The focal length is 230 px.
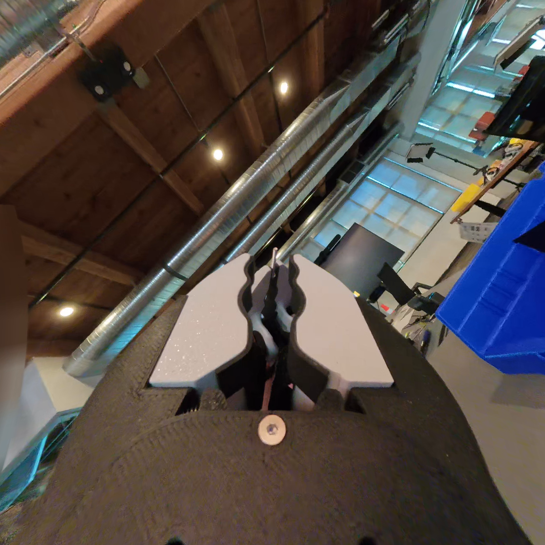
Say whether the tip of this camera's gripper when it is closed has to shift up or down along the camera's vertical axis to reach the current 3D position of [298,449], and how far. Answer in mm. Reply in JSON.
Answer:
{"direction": "down", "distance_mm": 45}

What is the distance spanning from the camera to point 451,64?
4499 mm

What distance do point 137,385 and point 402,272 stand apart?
18.722 ft

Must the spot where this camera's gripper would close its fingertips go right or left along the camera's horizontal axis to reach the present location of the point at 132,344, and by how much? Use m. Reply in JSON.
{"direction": "left", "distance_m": 0.045}

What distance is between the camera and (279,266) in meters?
0.16

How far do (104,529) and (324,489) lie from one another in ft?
0.12

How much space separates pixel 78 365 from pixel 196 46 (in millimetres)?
3556

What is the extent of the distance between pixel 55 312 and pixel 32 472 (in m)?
1.88

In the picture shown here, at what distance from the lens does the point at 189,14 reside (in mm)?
1520

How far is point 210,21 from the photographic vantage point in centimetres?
193.0

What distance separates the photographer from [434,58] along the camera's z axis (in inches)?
159.00

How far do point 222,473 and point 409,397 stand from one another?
49 millimetres

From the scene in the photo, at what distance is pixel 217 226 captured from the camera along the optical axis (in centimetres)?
292.0

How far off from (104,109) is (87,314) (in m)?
2.50

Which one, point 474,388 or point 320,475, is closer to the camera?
point 320,475

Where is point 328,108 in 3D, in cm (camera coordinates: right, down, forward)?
(77.1, -226.9, 316.0)

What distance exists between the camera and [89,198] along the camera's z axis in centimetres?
225.2

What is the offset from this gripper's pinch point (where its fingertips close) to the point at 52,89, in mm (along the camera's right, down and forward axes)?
(-1223, -1010, 1126)

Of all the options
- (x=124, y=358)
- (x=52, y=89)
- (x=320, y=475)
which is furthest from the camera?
(x=52, y=89)

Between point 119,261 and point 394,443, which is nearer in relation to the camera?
point 394,443

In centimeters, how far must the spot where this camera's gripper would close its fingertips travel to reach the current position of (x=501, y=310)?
26.9

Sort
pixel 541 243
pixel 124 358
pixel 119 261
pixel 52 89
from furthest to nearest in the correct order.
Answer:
pixel 119 261
pixel 52 89
pixel 541 243
pixel 124 358

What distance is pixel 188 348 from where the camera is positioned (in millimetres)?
73

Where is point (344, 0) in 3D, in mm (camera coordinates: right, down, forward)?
(937, -3520, 2964)

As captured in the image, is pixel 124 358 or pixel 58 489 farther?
pixel 124 358

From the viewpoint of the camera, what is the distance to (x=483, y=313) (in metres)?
0.25

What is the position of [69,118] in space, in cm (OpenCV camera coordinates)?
(-123.4, -93.5, 139.1)
